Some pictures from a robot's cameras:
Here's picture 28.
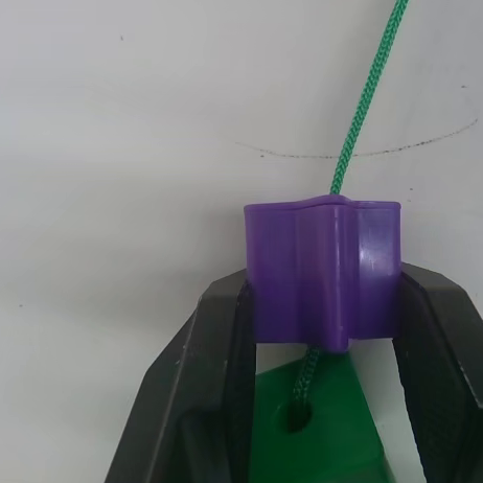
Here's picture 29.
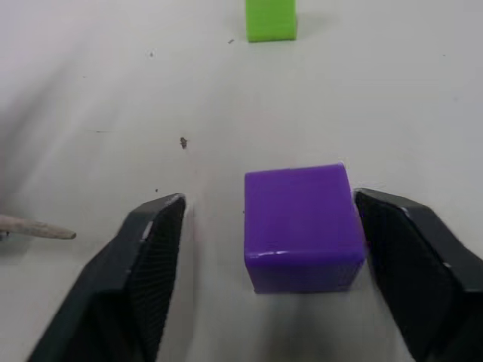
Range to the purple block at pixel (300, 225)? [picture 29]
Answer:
78 millimeters
